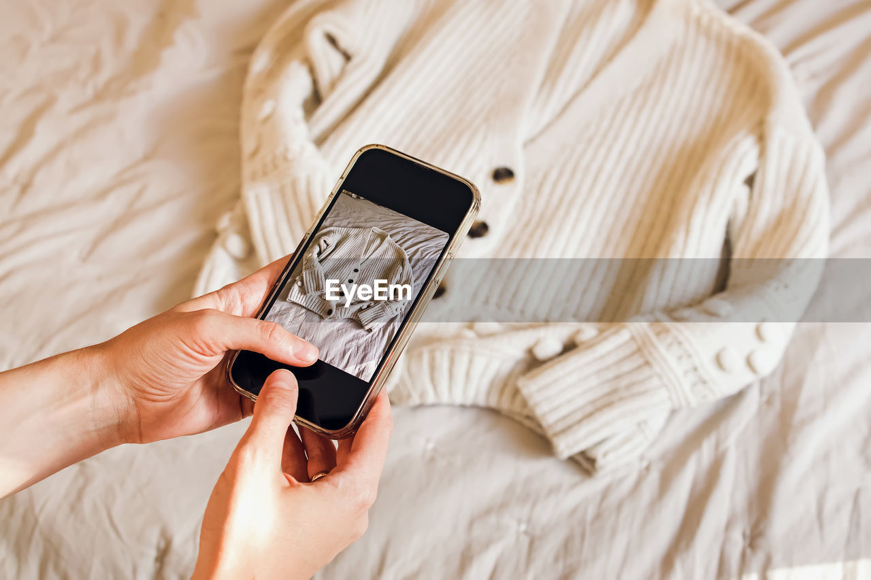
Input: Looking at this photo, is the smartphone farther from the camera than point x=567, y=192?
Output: no
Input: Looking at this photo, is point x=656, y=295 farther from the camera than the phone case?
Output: yes
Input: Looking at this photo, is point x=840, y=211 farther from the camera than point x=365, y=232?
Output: yes
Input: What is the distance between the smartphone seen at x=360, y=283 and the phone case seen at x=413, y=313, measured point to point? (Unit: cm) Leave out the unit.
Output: 3.0
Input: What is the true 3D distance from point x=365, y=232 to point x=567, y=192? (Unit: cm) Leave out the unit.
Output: 21.9
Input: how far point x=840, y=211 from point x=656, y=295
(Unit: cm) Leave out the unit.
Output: 16.8
